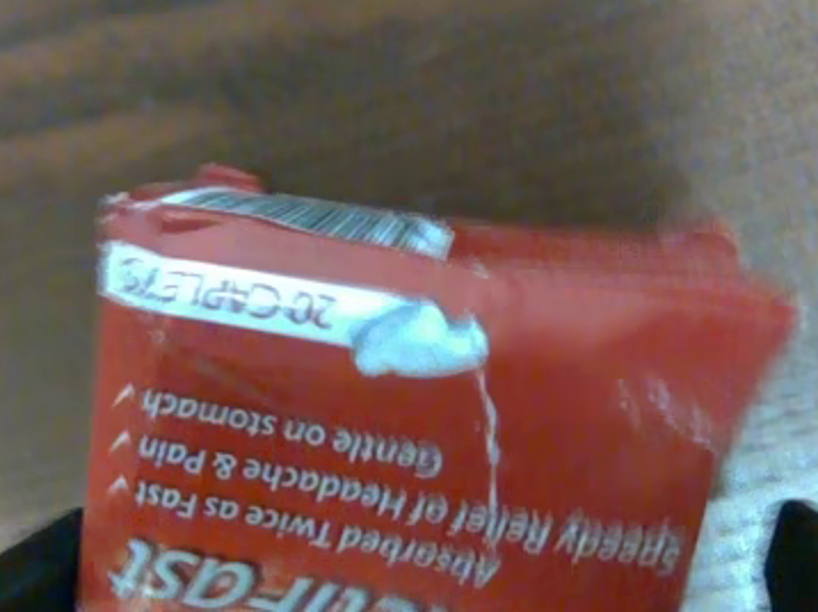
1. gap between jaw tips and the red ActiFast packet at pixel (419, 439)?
About 1.3in.
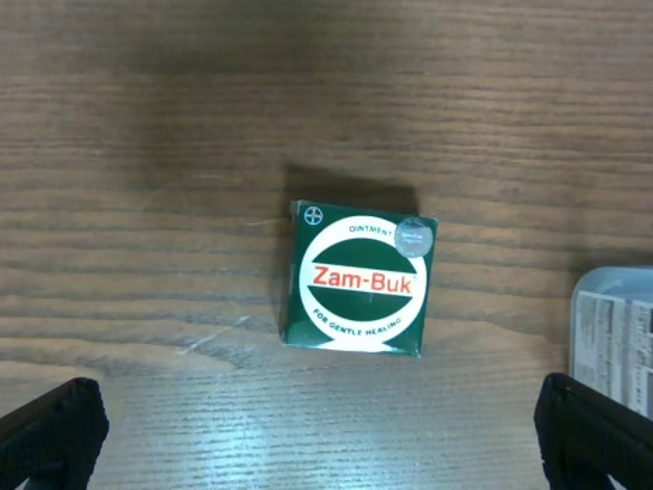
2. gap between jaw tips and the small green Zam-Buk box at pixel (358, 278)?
About 4.1in.
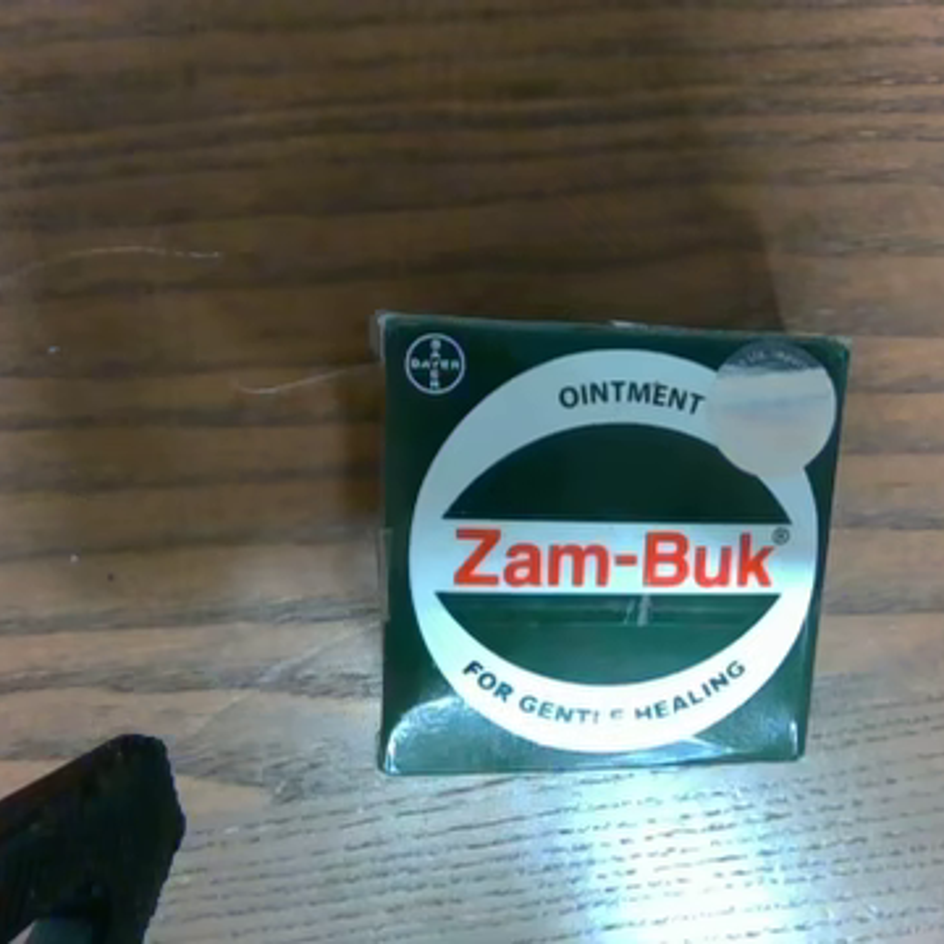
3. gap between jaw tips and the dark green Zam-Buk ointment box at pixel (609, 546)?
About 1.2in.
